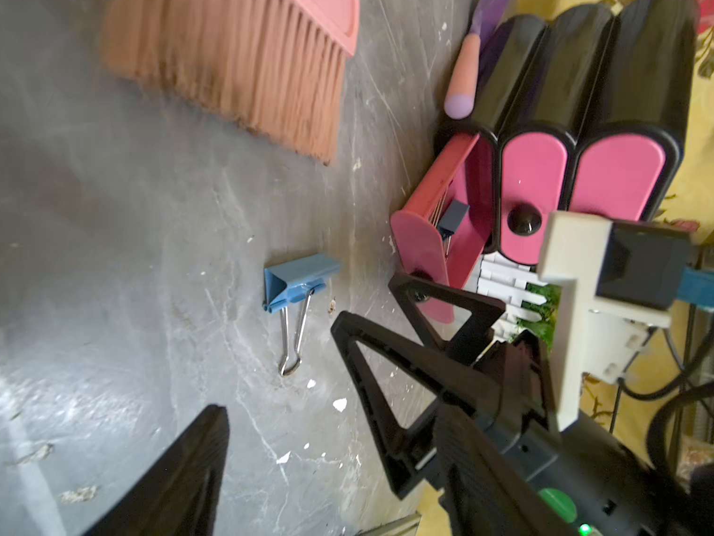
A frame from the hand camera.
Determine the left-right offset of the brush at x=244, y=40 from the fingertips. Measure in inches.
Left 1.4in.
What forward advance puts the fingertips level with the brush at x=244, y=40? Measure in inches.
3.7in.
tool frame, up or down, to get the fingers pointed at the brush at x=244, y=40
Up.
